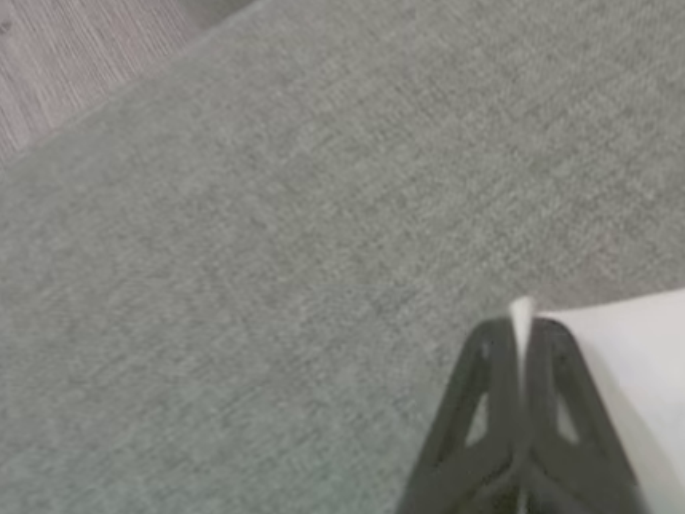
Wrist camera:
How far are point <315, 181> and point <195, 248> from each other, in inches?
approx. 0.8 in
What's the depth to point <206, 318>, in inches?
approx. 4.9 in
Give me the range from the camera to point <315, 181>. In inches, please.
approx. 5.1 in
